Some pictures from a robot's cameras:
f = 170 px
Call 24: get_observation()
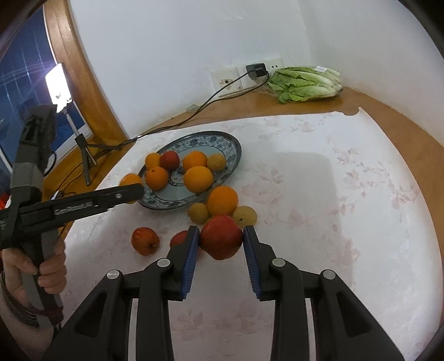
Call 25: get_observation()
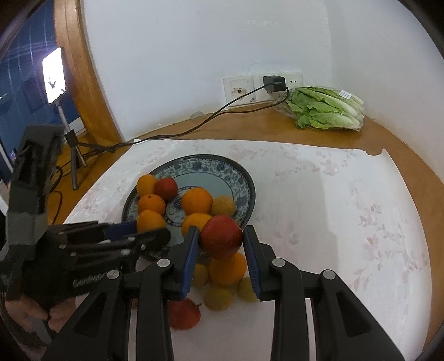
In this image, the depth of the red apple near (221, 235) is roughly 4.4 in.
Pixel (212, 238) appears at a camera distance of 4.4 in.
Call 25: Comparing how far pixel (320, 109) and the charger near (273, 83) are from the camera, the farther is the charger near (273, 83).
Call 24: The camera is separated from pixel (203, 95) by 19.3 in.
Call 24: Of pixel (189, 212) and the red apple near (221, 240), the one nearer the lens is the red apple near (221, 240).
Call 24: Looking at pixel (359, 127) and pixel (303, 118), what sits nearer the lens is pixel (359, 127).
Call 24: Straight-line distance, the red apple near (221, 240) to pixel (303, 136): 8.9 in.
